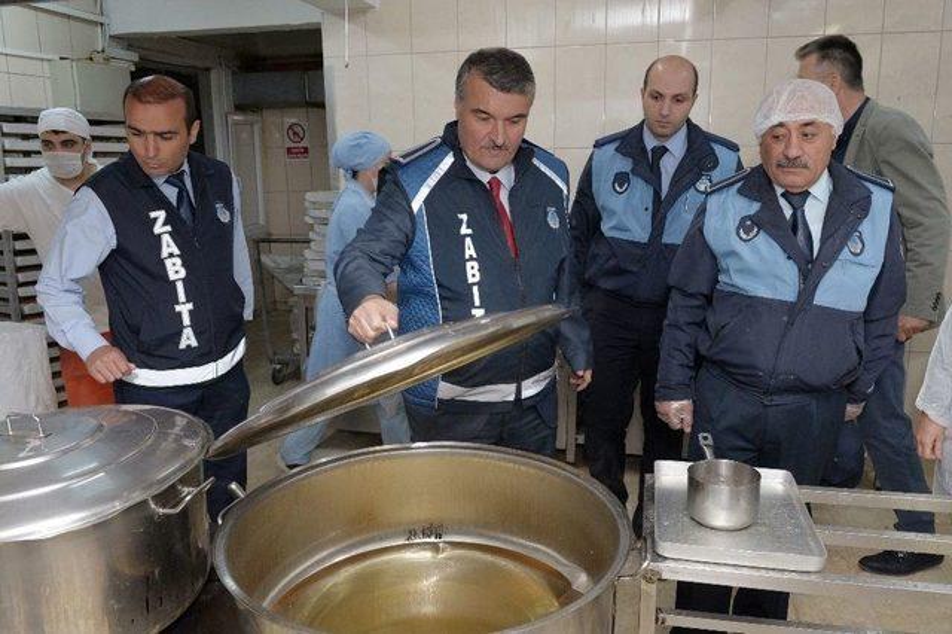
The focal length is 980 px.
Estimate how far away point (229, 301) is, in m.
2.535
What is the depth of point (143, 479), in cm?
134.2
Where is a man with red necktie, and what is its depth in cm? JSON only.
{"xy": [475, 261], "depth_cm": 215.1}
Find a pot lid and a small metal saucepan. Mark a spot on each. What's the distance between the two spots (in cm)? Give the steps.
Pot lid: at (387, 371), depth ≈ 137.9 cm
Small metal saucepan: at (722, 490), depth ≈ 158.0 cm
Gap across the image ≈ 56.1 cm
Depth gap = 158.0 − 137.9 = 20.1 cm
Distance = √(gap across the image² + depth gap²) = √(56.1² + 20.1²) = 59.6 cm
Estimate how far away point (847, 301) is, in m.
2.145
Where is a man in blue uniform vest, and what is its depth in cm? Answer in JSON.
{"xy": [781, 307], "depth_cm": 214.3}
